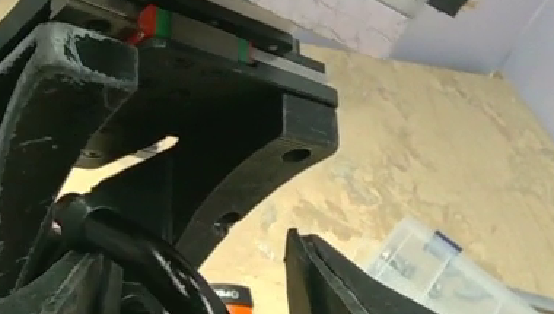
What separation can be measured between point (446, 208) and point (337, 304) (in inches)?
23.10

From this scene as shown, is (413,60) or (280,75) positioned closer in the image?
(280,75)

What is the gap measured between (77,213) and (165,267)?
2.3cm

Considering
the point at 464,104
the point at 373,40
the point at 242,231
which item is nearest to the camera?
the point at 373,40

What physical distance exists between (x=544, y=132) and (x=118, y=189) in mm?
776

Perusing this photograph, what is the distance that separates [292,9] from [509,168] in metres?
0.72

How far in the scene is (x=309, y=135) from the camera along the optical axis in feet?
0.53

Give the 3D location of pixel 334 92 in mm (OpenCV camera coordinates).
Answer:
(15, -17, 170)

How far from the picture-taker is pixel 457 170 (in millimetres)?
728

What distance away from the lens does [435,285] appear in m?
0.53

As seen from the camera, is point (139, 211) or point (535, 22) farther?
point (535, 22)

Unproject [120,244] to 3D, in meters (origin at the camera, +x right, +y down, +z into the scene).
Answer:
(-0.032, 0.018, 0.127)

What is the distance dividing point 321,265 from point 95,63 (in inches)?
2.31

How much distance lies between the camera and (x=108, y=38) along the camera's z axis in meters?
0.13

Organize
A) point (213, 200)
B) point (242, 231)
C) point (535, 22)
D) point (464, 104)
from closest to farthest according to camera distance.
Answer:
point (213, 200), point (242, 231), point (464, 104), point (535, 22)

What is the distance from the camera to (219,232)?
0.18 m

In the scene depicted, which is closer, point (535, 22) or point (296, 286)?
point (296, 286)

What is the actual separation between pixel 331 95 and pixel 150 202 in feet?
0.20

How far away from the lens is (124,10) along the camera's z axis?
135 mm

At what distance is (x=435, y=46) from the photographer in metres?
0.90

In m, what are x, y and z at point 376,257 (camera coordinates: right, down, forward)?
(0.078, 0.079, 0.524)

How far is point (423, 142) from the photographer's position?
0.74 m

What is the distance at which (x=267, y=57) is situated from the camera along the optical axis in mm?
158
